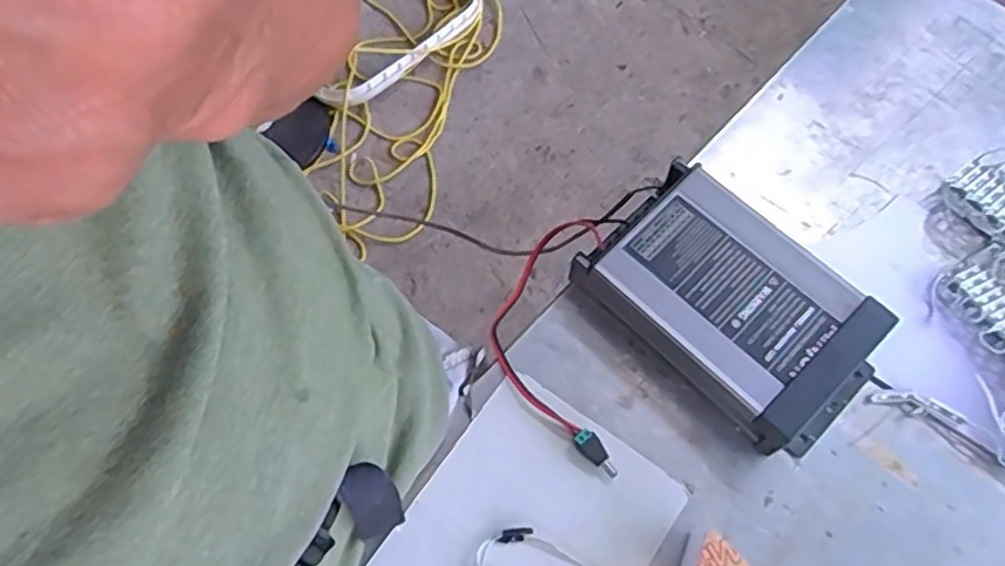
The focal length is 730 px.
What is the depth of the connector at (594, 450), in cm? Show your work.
Endpoints: (575, 432), (617, 474)
Actual span ≈ 3.8 cm
Span in pixels = sqrt((617 - 575)^2 + (474 - 432)^2) = 59 px
Depth = focal length * actual span / span in pixels = 730 * 3.8 / 59 = 47.0 cm
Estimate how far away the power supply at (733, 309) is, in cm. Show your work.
Endpoints: (636, 209), (849, 402)
Actual span ≈ 19.1 cm
Span in pixels = sqrt((849 - 636)^2 + (402 - 209)^2) = 287 px
Depth = focal length * actual span / span in pixels = 730 * 19.1 / 287 = 48.6 cm
